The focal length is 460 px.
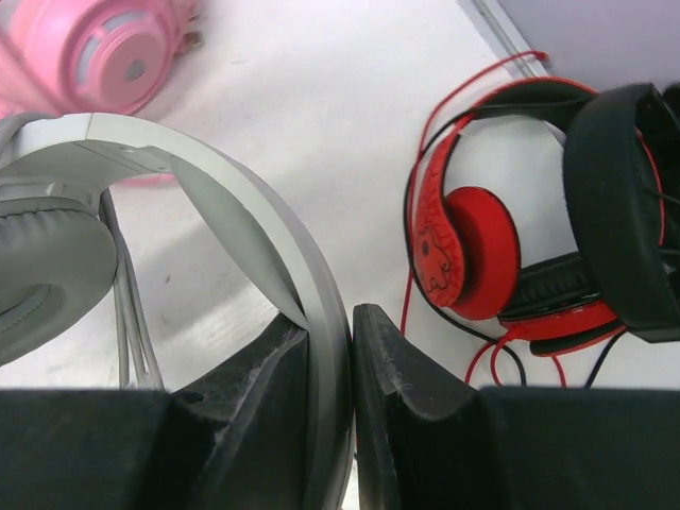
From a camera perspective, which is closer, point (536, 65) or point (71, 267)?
point (71, 267)

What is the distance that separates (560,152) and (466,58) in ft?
0.344

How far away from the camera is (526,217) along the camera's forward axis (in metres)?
0.351

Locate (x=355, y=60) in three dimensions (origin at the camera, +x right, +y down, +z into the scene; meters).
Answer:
(0.012, -0.155, 0.366)

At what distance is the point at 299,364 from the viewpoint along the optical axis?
0.096 meters

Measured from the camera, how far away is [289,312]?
0.122m

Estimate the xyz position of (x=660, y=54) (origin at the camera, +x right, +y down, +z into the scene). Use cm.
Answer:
(22.4, -14.0, 31.7)

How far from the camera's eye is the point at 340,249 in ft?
1.137

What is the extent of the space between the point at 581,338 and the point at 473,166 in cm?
15.0

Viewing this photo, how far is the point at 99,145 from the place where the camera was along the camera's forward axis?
0.451 ft

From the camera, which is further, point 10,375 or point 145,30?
point 10,375

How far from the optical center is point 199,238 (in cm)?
34.5

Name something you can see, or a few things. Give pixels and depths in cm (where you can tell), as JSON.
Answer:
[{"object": "grey-white headband", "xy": [213, 181], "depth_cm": 13.0}, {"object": "red headset", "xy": [468, 244], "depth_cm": 27.3}, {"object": "black headset", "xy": [659, 213]}]

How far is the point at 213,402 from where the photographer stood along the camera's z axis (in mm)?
70

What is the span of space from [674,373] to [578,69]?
0.253 m

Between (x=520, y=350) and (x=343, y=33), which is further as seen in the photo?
(x=343, y=33)

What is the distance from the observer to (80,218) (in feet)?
0.524

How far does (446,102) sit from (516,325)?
0.600ft
